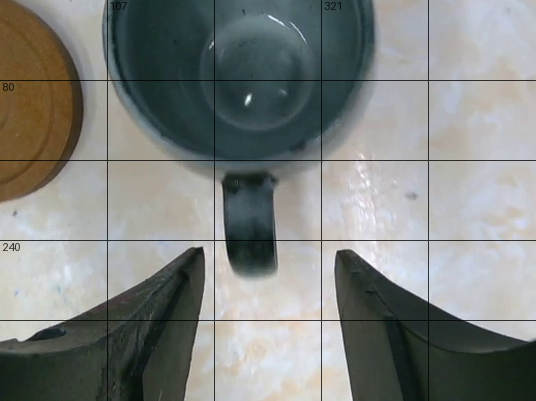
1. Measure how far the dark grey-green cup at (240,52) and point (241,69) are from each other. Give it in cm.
0.8 cm.
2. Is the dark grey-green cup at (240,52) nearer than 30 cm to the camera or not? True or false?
True.
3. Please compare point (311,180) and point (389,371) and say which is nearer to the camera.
Point (389,371).
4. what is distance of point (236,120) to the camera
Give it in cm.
19.5 cm.
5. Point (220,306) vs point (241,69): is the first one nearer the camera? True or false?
False.
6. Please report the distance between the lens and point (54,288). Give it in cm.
23.3 cm.
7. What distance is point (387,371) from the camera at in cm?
8.1 cm.
